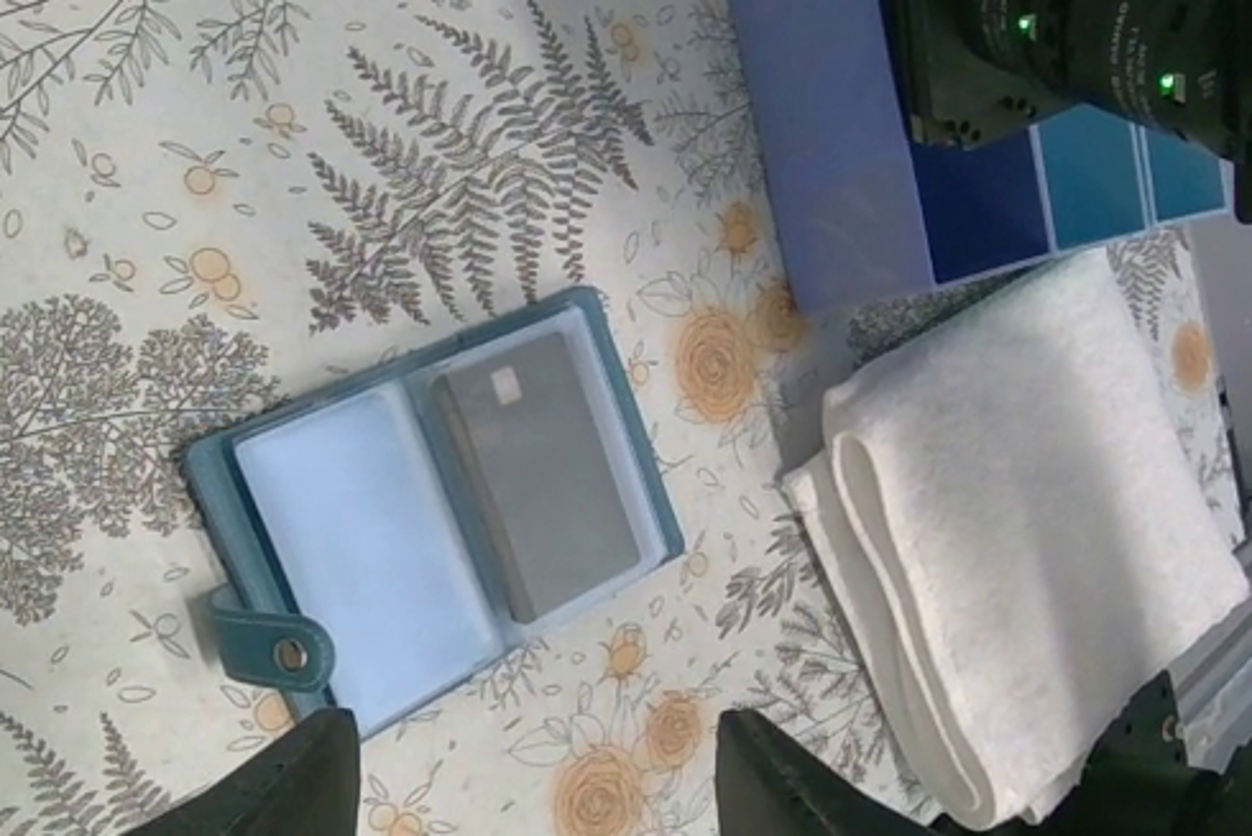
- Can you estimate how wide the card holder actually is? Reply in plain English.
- Probably around 101 millimetres.
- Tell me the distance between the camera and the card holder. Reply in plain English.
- The camera is 350 millimetres from the card holder.
